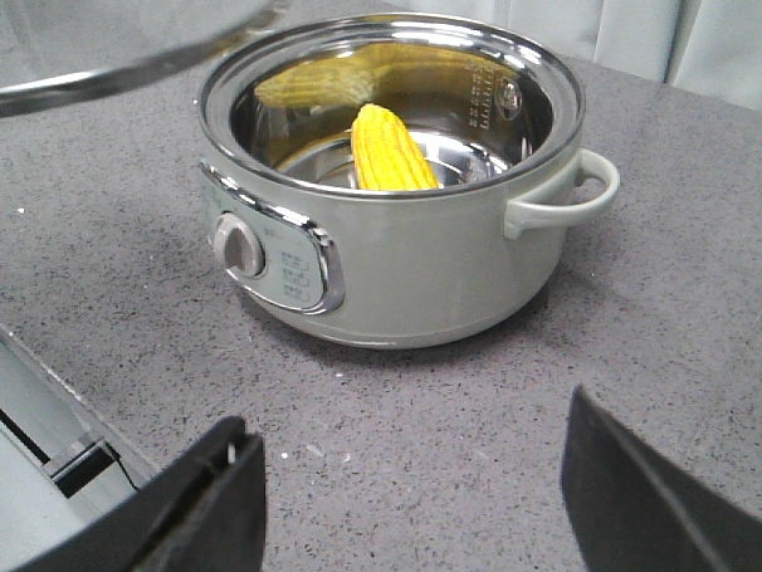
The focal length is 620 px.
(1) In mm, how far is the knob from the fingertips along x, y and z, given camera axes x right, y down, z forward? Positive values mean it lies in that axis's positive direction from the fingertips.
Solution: [-95, -56, 234]
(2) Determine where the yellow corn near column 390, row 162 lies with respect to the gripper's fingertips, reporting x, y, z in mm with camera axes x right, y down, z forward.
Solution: [-8, -113, 287]
